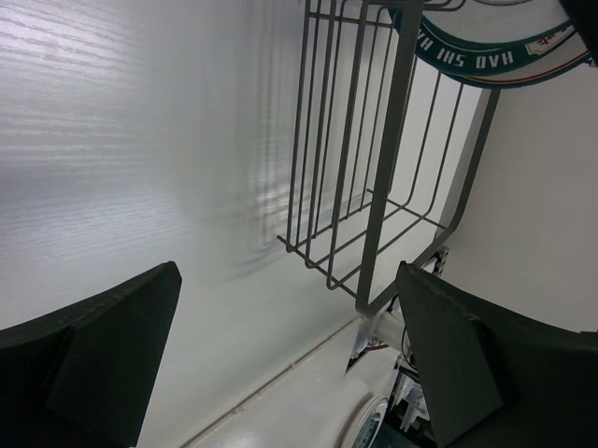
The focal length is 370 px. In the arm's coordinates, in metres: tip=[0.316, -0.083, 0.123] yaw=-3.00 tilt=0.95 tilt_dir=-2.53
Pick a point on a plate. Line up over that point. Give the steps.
Plate: at (495, 22)
Spot straight below the gripper: (131, 196)
Offset right in the image ≈ 0.304 m
Offset up in the image ≈ 0.091 m
Image right, in the arm's axes = (cos(yaw), sin(yaw)) = (cos(-3.00), sin(-3.00)) = (-0.990, -0.141)
Image up, in the arm's axes = (-sin(yaw), cos(yaw)) = (0.141, -0.990)
Move = offset right · image right + offset up · image up = 0.304 · (-0.990, -0.141) + 0.091 · (0.141, -0.990) = (-0.288, -0.133) m
New position = tip + move = (0.316, -0.083) + (-0.288, -0.133) = (0.028, -0.216) m
Length of the move = √((-0.288)² + (-0.133)²) = 0.317 m
Lined up before moving (within 0.02 m)? 0.317 ≥ 0.02, so no
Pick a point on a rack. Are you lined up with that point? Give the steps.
Rack: at (356, 196)
Spot straight below the gripper: (131, 196)
Offset right in the image ≈ 0.271 m
Offset up in the image ≈ -0.096 m
Image right, in the arm's axes = (cos(yaw), sin(yaw)) = (cos(-3.00), sin(-3.00)) = (-0.990, -0.141)
Image up, in the arm's axes = (-sin(yaw), cos(yaw)) = (0.141, -0.990)
Move = offset right · image right + offset up · image up = 0.271 · (-0.990, -0.141) + (-0.096) · (0.141, -0.990) = (-0.282, 0.057) m
New position = tip + move = (0.316, -0.083) + (-0.282, 0.057) = (0.034, -0.026) m
Length of the move = √((-0.282)² + 0.057²) = 0.288 m
Lined up (within 0.02 m)? 0.288 ≥ 0.02, so no
